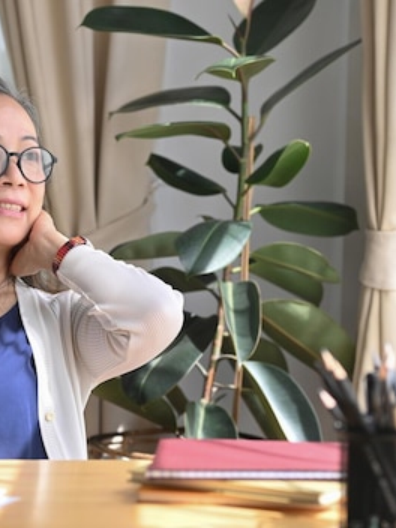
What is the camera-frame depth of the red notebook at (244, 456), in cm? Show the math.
Opposite edges: (152, 458), (342, 460)
Physical span across the view: about 21.1 cm
Span in pixels = sqrt((342 - 152)^2 + (460 - 458)^2) = 190 px
Focal length: about 1070 px
Distance = focal length * physical span / span in pixels = 1070 * 21.1 / 190 = 118.8 cm
